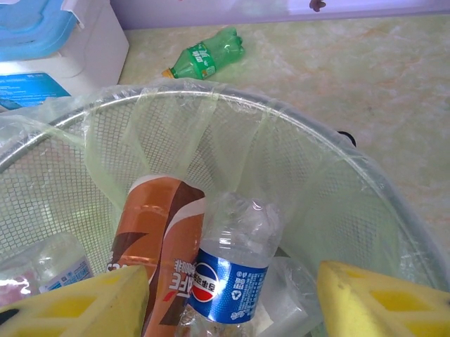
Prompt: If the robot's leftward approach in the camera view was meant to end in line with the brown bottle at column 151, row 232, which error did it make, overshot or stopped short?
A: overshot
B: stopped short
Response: B

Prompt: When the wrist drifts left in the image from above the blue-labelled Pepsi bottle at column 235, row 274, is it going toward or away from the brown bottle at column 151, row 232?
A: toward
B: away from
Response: A

